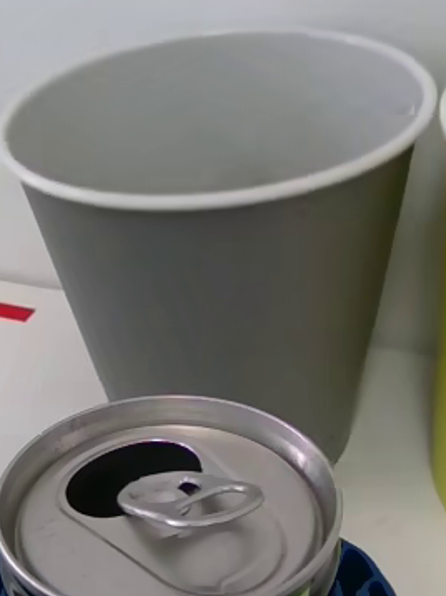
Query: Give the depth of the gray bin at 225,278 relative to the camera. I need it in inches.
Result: Its depth is about 10.5 inches.
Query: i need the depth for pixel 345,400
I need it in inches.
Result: Around 15.0 inches.
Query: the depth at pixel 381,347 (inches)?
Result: Approximately 20.1 inches.
